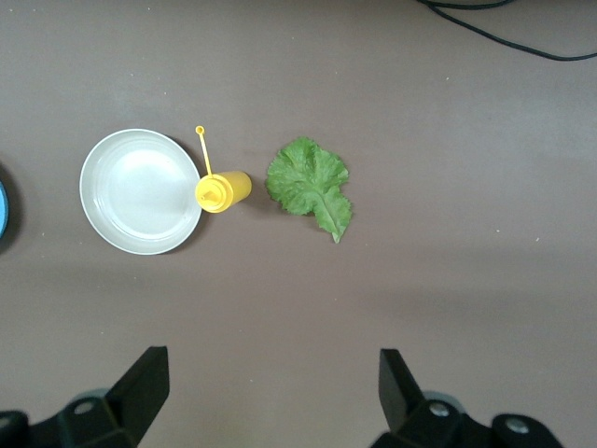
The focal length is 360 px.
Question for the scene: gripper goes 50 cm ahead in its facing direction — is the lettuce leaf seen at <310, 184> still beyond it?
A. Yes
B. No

B

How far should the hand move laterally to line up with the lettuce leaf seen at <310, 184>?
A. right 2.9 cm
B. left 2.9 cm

A

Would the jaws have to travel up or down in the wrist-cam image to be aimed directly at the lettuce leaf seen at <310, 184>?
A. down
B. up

B

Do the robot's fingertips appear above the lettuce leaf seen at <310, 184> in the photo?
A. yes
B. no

B

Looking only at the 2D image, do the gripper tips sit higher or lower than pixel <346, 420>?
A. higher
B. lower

A

